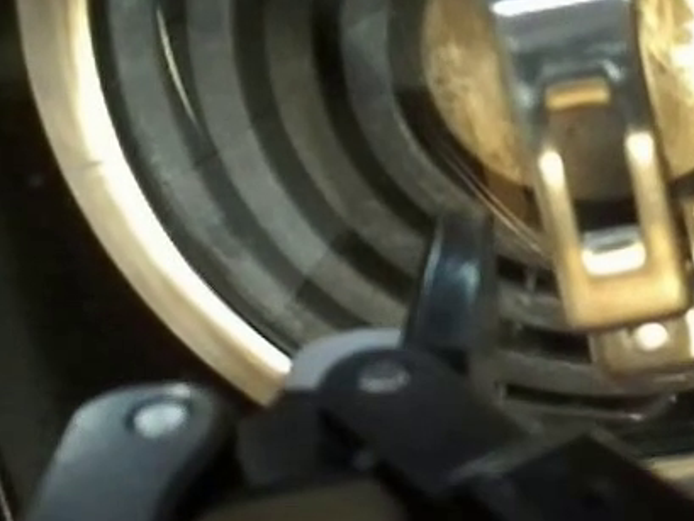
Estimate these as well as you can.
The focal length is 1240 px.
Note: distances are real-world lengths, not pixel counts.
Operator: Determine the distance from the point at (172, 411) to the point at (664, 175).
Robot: They're about 7.4 cm apart.
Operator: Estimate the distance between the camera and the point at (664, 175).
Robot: About 15.7 cm.
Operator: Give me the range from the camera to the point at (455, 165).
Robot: The depth is 20.6 cm.
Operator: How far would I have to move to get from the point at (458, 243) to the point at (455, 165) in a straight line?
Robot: Close to 6.1 cm.
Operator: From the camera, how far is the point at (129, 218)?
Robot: The camera is 21.8 cm from the point at (129, 218).
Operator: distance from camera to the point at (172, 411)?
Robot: 11.5 cm from the camera.
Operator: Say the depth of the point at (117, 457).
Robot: It's 11.0 cm away.
